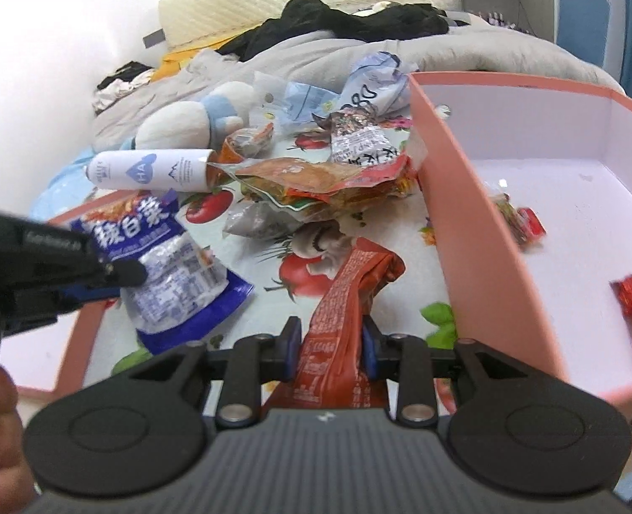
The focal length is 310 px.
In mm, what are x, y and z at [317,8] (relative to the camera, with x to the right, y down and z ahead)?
(-3, -749, 723)

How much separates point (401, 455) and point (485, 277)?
0.366ft

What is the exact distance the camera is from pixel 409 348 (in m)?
0.086

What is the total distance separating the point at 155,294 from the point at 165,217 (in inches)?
2.29

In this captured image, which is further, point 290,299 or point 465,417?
point 290,299

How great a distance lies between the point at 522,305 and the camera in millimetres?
90

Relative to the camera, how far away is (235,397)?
6.3 cm

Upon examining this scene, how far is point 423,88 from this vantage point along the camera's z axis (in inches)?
11.45

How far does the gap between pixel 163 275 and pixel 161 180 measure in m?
0.230

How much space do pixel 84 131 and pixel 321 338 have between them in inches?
77.52

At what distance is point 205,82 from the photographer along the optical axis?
753mm

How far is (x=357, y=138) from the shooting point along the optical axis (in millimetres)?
356

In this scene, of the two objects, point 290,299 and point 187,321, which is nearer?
point 187,321

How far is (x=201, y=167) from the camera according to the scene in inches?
14.41

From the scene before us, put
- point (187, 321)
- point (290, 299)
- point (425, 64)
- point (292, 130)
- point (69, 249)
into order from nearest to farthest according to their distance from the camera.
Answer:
point (69, 249) → point (187, 321) → point (290, 299) → point (292, 130) → point (425, 64)

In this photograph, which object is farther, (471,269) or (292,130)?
(292,130)

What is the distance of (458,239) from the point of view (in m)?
0.179

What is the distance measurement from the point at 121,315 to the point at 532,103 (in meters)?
0.528

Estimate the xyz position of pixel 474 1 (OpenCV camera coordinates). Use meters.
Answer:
(0.945, -1.547, 1.222)

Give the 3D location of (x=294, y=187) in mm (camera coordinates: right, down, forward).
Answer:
(-20, -65, 284)

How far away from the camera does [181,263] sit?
0.209 m

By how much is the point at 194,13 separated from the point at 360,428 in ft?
6.821

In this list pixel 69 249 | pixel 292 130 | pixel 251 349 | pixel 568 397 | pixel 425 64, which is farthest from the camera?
pixel 425 64
